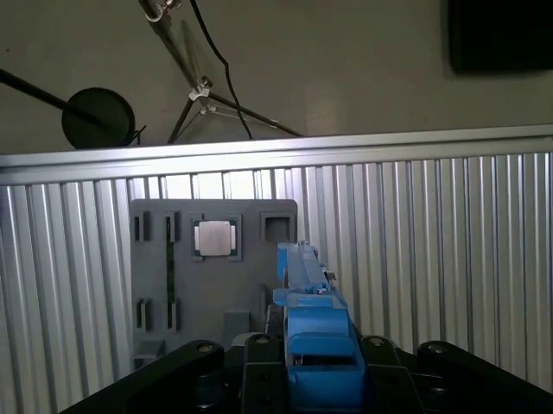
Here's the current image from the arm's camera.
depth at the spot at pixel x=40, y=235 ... 0.415 meters.
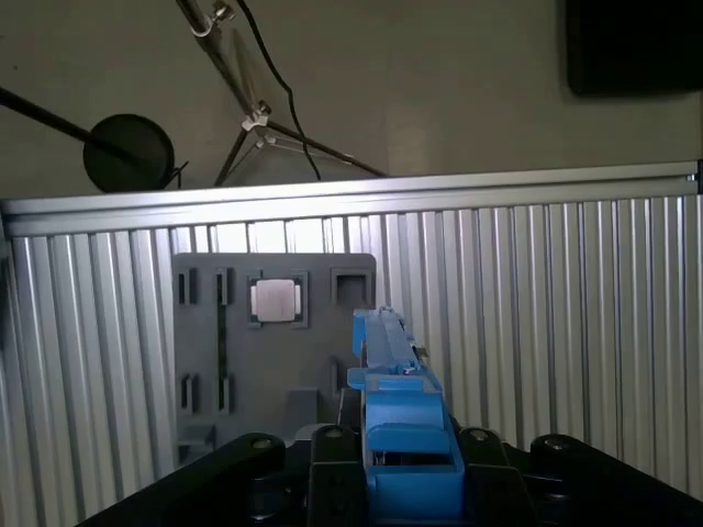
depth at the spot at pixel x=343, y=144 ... 1.252 meters.
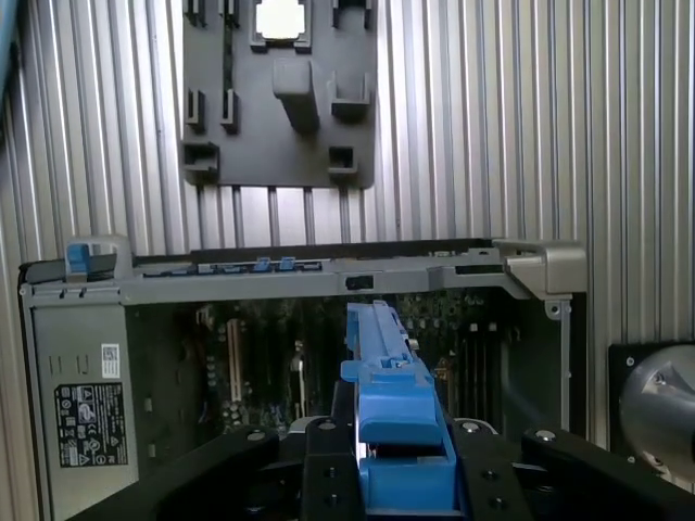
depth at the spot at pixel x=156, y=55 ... 0.463 meters.
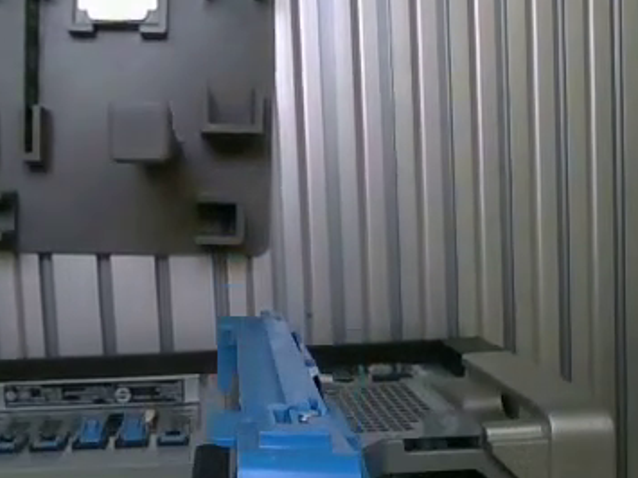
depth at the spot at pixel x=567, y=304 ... 0.520 meters.
